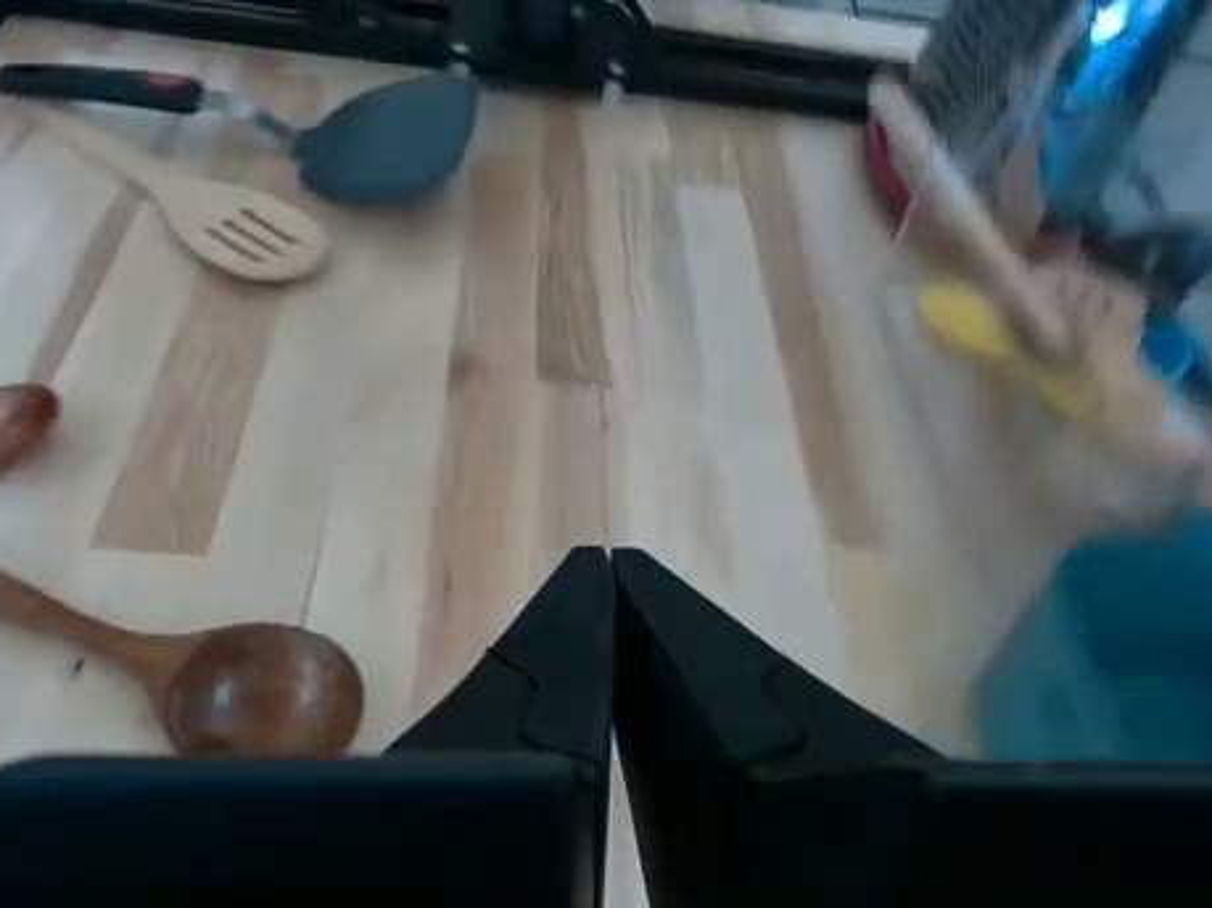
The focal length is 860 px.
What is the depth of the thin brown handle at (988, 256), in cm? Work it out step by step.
Physical size ≈ 15.6 cm
Opposite edges: (871, 89), (1058, 355)
Apparent size = √((1058 - 871)² + (355 - 89)²) = 325 px
Depth = focal length · physical size / apparent size = 860 · 15.6 / 325 = 41.3 cm
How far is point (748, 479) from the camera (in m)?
0.41
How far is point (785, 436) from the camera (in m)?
0.43
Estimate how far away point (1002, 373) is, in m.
0.48
